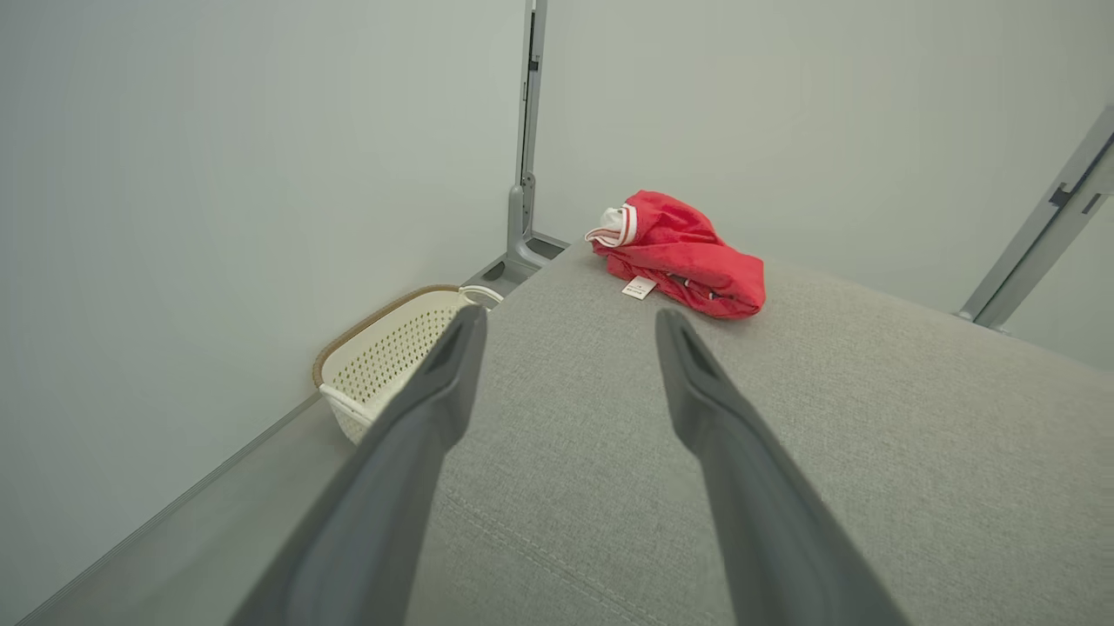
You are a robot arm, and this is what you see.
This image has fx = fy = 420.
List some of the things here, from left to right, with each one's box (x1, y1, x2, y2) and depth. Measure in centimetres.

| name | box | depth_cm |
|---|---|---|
| white plastic laundry basket | [312, 285, 502, 443] | 67.7 |
| red cloth | [585, 190, 765, 319] | 44.2 |

